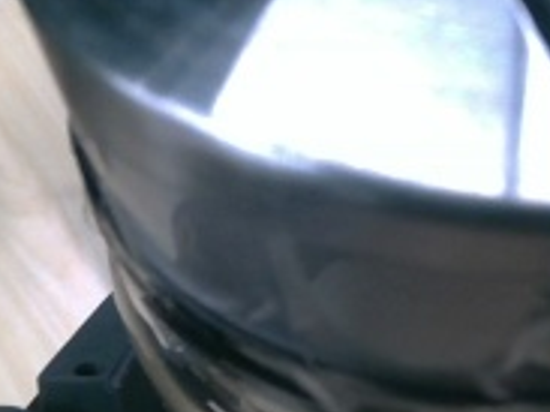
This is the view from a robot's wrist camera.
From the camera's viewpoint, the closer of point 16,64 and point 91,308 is point 91,308.
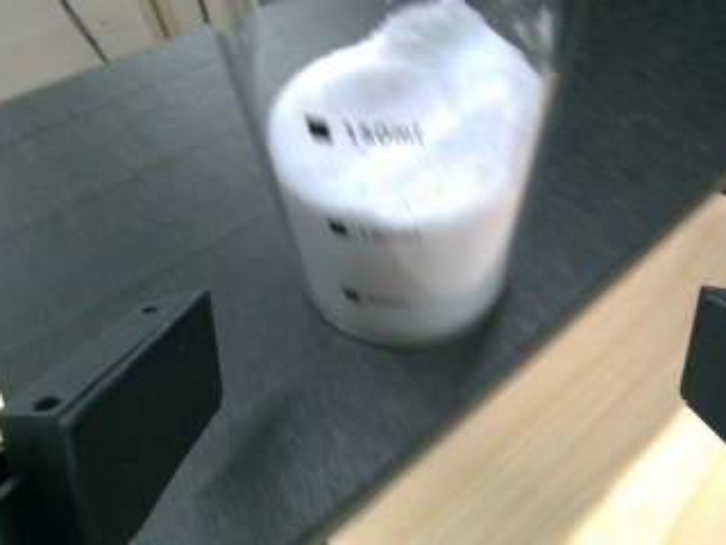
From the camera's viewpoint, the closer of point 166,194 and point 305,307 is point 305,307.
